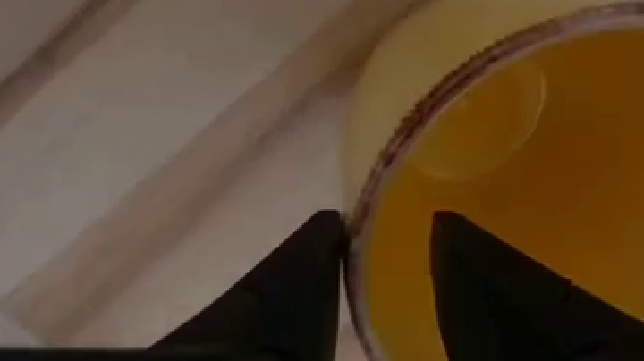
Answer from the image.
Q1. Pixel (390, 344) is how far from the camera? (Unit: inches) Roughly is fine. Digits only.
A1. 4

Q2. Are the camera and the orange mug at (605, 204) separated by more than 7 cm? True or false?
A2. true

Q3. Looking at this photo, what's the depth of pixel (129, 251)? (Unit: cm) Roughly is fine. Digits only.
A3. 21

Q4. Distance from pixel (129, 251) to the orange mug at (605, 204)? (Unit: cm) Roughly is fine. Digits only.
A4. 16

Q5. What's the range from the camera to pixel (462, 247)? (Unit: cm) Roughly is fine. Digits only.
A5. 9

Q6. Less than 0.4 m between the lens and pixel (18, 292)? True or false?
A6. true

